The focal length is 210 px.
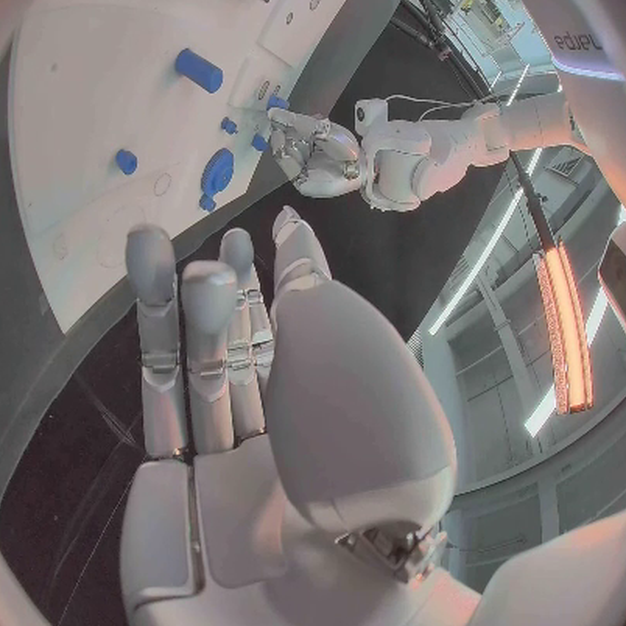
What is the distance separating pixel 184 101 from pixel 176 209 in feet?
0.425

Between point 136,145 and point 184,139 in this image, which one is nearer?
point 136,145

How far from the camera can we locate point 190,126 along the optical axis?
15.4 cm

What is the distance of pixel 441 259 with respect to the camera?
1.114 m

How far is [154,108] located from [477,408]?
3124mm

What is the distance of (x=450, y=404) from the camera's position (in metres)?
1.978

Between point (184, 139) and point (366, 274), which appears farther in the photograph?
point (366, 274)

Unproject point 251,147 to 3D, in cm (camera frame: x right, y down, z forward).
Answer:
(-10.5, -23.1, 31.0)

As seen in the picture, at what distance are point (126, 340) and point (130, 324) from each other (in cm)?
4.6

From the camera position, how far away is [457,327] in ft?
7.590

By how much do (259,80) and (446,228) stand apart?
1.216 m

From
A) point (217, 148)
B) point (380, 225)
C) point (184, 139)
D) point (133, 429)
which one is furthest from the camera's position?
point (380, 225)

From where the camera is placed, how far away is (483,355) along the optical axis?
2.106m

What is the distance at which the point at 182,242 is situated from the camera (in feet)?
0.944

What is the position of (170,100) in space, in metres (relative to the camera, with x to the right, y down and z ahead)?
(-0.108, -0.131, 0.104)

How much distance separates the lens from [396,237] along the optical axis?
42.07 inches

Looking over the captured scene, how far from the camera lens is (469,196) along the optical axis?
985 millimetres

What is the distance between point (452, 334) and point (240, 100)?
2.869 metres

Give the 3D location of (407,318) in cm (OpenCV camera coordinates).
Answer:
(60.0, 3.0, 126.2)

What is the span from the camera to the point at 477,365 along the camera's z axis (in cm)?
217.2

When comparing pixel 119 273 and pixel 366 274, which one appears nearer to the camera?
pixel 119 273

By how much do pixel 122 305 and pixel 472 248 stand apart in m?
3.835

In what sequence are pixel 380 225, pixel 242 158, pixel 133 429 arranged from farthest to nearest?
pixel 380 225 > pixel 133 429 > pixel 242 158
